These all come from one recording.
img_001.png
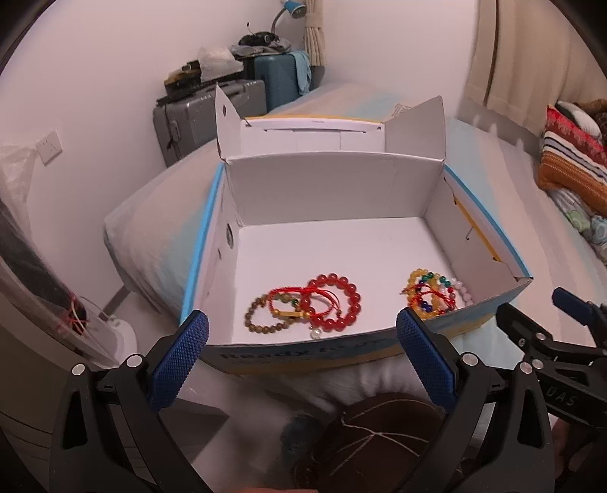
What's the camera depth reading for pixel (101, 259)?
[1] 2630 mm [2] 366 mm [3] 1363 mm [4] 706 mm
4
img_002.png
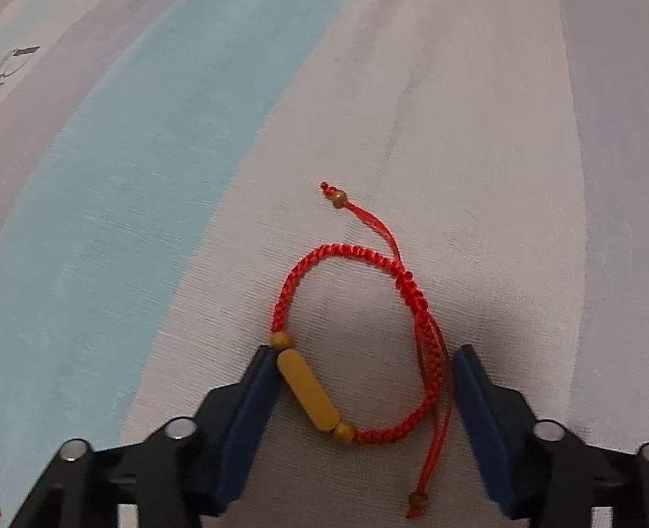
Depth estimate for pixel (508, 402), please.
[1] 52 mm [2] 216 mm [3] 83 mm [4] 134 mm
3
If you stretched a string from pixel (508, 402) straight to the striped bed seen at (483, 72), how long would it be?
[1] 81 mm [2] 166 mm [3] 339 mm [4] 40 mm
2
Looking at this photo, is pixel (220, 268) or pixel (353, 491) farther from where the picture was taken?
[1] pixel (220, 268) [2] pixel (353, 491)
1
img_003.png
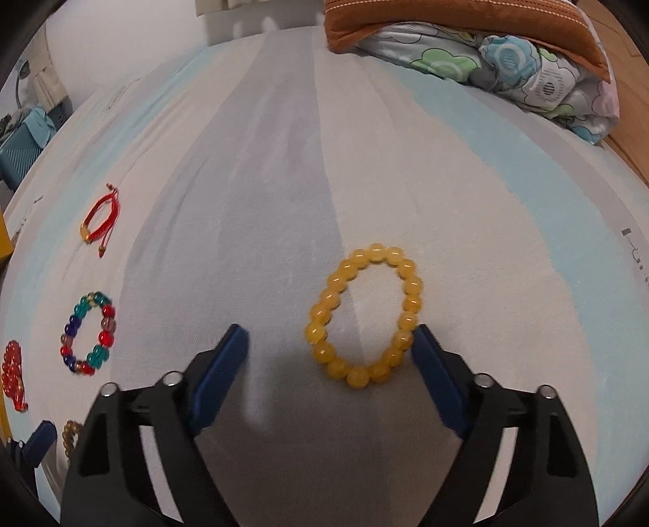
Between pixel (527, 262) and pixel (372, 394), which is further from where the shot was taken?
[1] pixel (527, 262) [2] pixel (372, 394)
1
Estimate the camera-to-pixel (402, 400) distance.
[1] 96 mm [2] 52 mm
1
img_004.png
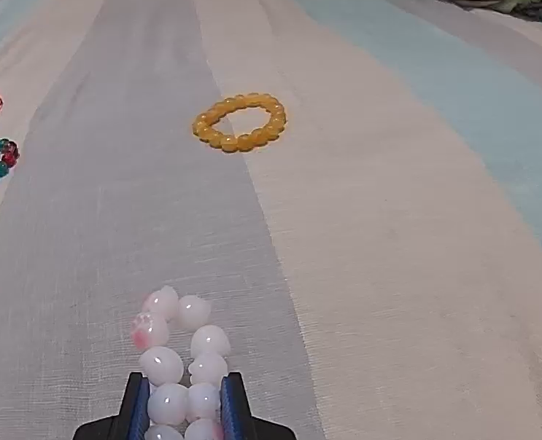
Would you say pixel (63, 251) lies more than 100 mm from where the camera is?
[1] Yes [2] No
1
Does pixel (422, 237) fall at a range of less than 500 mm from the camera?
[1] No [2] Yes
2
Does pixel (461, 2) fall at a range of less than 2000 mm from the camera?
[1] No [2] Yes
2
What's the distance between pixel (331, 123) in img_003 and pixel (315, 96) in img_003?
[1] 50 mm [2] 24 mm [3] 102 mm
3
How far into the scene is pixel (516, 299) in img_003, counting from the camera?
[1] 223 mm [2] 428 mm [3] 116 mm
3
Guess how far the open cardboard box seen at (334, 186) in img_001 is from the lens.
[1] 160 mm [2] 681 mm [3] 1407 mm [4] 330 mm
4
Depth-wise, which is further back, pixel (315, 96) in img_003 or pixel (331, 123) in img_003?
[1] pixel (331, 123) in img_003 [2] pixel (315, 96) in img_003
2
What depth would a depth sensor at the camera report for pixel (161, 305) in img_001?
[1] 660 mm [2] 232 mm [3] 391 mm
3
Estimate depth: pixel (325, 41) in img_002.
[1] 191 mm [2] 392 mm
1
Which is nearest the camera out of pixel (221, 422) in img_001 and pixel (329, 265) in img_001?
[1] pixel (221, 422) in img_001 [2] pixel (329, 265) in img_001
2
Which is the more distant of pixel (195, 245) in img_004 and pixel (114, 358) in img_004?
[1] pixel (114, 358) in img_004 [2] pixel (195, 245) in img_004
2
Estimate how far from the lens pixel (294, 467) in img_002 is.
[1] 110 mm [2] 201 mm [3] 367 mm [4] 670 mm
1
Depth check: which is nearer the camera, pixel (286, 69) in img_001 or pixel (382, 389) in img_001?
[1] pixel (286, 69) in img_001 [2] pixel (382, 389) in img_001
2
